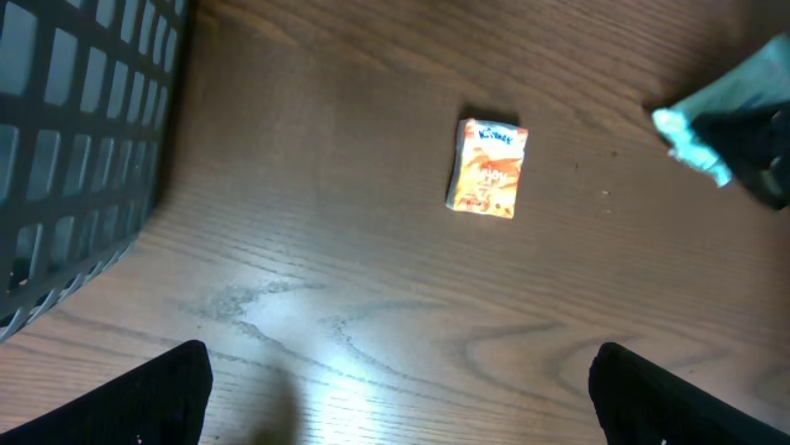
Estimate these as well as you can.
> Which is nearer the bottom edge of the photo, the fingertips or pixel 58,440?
pixel 58,440
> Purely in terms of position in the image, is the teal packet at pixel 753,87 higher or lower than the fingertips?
higher
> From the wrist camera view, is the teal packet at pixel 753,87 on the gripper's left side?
no
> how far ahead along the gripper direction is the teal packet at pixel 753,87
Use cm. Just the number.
27.0
